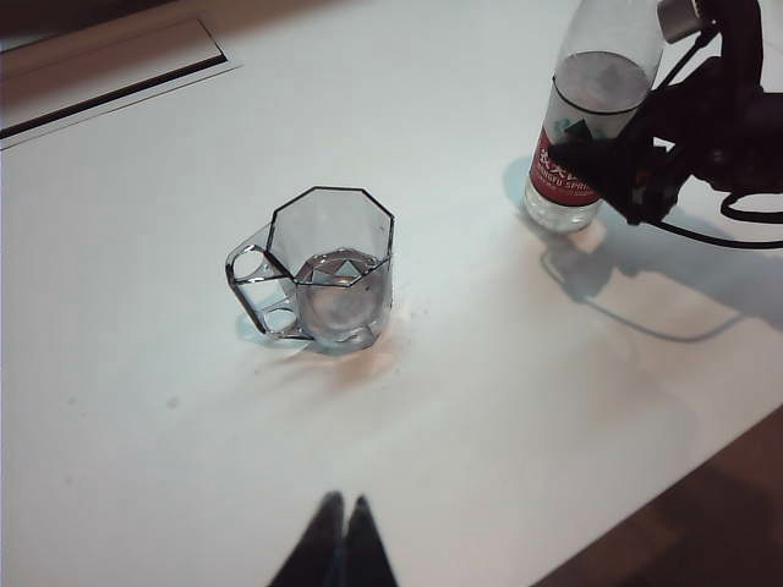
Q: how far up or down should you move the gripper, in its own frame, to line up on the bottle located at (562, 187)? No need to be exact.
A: Go 6 centimetres down.
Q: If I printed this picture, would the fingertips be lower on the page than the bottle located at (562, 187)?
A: Yes.
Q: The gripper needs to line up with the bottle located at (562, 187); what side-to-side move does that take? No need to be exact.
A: Best guess: 13 centimetres right.
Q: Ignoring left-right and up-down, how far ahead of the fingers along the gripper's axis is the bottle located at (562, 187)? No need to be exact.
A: 35 centimetres.
